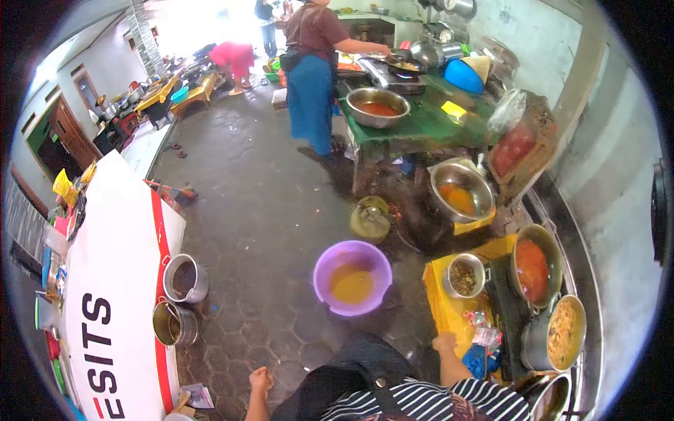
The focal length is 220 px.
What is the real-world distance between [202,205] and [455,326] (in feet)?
6.688

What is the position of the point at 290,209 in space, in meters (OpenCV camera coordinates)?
(-0.345, -0.033, 1.586)

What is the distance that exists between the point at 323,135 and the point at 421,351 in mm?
1647

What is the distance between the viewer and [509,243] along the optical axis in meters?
1.021

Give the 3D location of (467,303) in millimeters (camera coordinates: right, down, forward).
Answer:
(665, 456, 886)

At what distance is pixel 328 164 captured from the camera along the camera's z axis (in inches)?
70.29

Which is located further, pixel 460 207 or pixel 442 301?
pixel 460 207

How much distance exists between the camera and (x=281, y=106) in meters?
2.093

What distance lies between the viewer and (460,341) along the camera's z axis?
78.5 cm

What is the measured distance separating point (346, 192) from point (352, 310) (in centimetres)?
92.2

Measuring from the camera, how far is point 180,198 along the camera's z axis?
1539 mm

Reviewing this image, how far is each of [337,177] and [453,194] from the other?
0.917m

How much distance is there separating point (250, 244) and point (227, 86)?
100.57 inches

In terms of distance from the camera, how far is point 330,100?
4.397 feet

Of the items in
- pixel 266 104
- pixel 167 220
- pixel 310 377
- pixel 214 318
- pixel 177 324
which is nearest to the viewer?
pixel 310 377

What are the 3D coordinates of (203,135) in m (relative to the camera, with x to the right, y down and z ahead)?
(-1.590, -0.936, 2.108)

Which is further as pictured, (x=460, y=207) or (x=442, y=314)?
(x=460, y=207)

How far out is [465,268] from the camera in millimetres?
951

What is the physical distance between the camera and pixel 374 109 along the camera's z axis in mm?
1157

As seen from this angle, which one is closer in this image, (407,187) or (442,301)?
(442,301)

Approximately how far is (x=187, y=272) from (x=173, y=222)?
1.593 feet

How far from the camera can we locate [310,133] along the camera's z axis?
1651mm

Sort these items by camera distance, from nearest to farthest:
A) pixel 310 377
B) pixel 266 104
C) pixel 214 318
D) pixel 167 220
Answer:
pixel 310 377 → pixel 214 318 → pixel 167 220 → pixel 266 104
